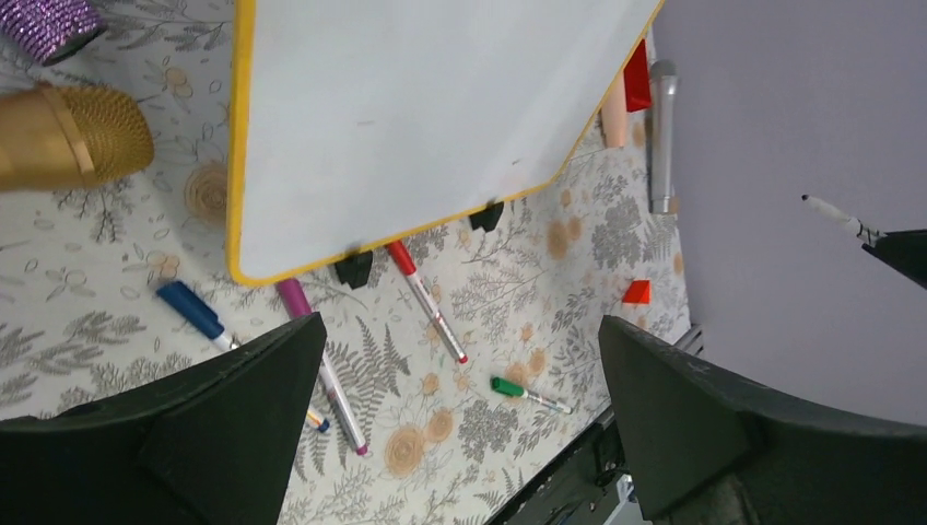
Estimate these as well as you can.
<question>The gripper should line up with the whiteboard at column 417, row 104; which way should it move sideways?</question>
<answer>left</answer>
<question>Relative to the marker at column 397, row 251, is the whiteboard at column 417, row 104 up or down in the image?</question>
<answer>up</answer>
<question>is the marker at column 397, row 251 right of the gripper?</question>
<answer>no</answer>
